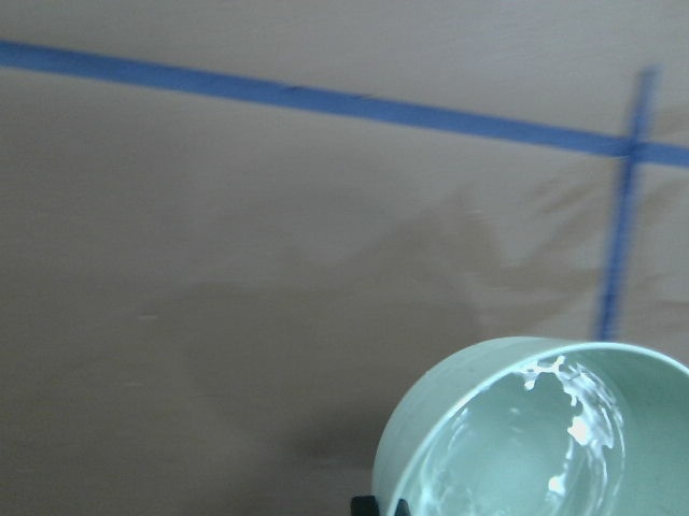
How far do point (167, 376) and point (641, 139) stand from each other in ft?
0.778

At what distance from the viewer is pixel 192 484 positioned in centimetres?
20.9

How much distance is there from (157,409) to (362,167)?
0.132 metres

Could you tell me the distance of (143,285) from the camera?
202 mm

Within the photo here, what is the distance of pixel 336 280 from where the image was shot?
216mm

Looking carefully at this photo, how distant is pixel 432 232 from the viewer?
22.2 centimetres

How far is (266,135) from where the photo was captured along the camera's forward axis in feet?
0.677

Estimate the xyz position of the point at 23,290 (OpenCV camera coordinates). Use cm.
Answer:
(-12.5, 1.2, 19.5)

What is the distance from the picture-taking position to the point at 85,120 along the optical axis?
0.637 feet

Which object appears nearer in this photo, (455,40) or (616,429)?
(616,429)

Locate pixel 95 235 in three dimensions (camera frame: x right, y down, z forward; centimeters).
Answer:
(-9.9, -1.0, 19.8)

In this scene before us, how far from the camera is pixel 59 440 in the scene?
20.1cm

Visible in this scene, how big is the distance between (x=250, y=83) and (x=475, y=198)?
108 millimetres

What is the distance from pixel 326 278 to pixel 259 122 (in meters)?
0.071

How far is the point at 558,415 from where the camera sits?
191 mm

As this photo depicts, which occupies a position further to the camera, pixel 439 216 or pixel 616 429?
pixel 439 216

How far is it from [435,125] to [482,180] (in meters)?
0.032

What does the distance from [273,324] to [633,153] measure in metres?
0.183

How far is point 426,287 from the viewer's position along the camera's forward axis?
0.734 feet

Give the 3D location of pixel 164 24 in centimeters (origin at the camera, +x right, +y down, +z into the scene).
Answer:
(-7.0, -9.2, 19.5)

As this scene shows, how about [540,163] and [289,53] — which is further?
[540,163]
